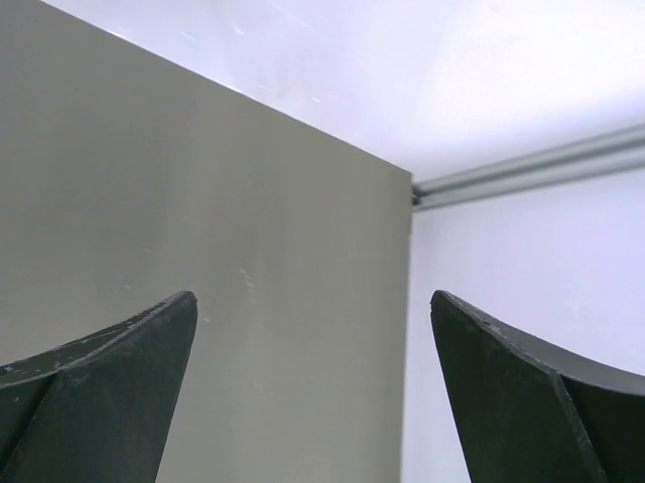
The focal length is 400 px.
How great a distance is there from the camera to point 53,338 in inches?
9.40

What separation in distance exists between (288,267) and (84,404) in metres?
0.28

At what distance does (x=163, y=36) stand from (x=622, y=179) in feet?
1.34

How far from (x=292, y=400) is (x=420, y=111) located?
0.28 meters

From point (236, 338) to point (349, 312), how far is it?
0.412 feet

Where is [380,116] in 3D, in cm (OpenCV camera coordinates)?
(5.3, -11.8, 36.1)

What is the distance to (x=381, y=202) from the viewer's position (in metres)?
0.44

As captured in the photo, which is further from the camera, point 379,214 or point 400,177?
point 400,177

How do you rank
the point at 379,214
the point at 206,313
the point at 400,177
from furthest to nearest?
the point at 400,177, the point at 379,214, the point at 206,313

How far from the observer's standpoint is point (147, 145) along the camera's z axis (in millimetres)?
283

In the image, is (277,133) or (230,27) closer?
(230,27)

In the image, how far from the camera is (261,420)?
0.33 metres

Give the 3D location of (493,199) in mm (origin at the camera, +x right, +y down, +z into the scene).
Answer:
(198, -52, 456)

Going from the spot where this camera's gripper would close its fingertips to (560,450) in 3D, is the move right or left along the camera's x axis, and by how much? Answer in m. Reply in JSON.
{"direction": "right", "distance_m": 0.046}

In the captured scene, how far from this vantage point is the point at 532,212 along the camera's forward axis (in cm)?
42.0

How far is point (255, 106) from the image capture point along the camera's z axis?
34.5 centimetres

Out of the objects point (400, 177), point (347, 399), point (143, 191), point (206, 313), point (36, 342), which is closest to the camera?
point (36, 342)

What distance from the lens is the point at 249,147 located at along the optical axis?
0.34 metres

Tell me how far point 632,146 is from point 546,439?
37.8 centimetres

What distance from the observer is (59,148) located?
248 millimetres

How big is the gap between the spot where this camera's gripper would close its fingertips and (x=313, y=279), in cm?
22.3

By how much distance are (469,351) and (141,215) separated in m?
0.24

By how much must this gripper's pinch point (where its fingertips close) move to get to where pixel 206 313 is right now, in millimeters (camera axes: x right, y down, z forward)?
(-85, 32, 153)

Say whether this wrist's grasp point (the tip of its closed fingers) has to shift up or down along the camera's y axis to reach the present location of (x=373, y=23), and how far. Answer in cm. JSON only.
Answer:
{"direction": "up", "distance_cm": 16.2}

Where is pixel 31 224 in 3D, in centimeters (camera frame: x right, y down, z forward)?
(-17.6, -1.2, 23.6)

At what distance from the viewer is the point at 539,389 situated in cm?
7.6

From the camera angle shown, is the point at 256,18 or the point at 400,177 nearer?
the point at 256,18
